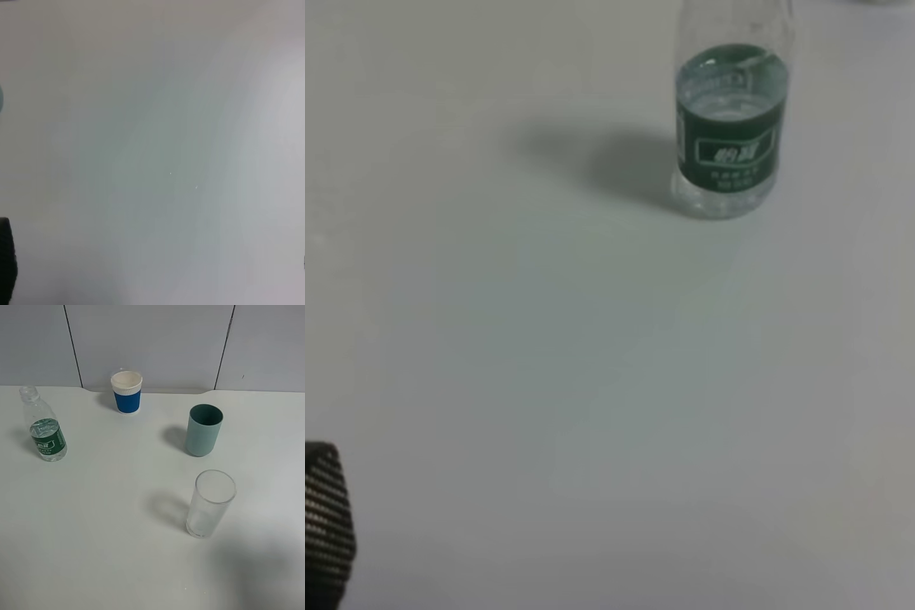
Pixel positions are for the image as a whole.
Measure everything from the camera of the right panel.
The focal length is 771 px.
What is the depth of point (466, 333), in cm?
42.7
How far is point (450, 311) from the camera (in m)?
0.44
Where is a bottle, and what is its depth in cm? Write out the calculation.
Pixel: (730, 121)
Opposite edges: (675, 107), (784, 111)
Apparent size = √((784 − 675)² + (111 − 107)²) = 109 px
Real size ≈ 5.6 cm
Distance = focal length × real size ÷ apparent size = 771 × 5.6 ÷ 109 = 39.6 cm
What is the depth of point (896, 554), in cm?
31.9
